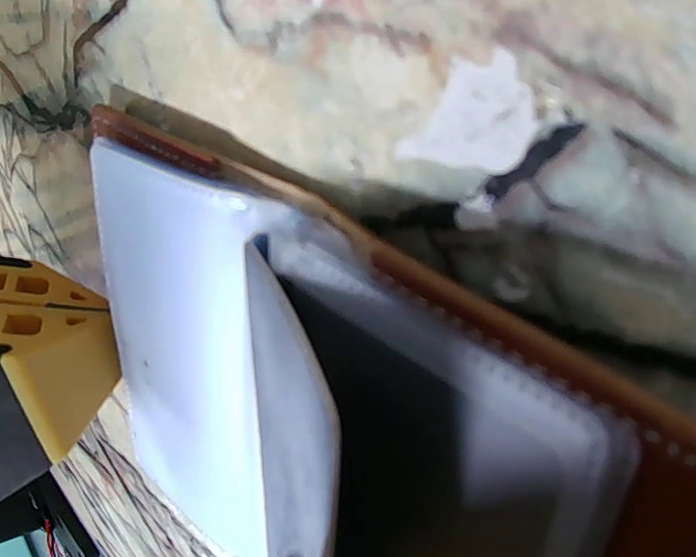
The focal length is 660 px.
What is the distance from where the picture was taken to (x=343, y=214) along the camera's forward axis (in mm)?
98

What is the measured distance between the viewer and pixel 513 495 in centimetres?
7.8

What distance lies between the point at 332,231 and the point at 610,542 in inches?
2.30

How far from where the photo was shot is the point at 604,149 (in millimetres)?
64

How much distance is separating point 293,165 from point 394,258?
0.087 feet

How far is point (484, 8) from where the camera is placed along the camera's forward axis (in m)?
0.07

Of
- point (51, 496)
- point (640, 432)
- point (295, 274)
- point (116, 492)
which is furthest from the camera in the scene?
point (51, 496)

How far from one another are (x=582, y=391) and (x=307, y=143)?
0.06m

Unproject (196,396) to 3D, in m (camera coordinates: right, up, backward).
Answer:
(-0.033, -0.026, -0.139)

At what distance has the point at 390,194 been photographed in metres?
0.09

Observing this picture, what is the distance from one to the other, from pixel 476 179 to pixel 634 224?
0.02m

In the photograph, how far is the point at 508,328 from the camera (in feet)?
0.26

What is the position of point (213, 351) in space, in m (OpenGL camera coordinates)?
(-0.026, -0.015, -0.128)

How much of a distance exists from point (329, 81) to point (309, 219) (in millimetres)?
21

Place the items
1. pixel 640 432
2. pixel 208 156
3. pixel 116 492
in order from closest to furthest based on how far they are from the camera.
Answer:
1. pixel 640 432
2. pixel 208 156
3. pixel 116 492

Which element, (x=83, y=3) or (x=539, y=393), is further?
(x=83, y=3)

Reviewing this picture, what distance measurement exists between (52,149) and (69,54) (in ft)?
0.14

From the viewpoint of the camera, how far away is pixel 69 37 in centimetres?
16.6

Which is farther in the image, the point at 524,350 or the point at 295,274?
the point at 295,274

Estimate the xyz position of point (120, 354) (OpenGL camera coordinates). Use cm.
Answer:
(-5.8, -2.0, -16.2)

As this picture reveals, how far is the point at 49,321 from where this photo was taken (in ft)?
0.50

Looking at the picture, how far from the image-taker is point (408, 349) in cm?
8.6

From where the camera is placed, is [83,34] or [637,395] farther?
[83,34]
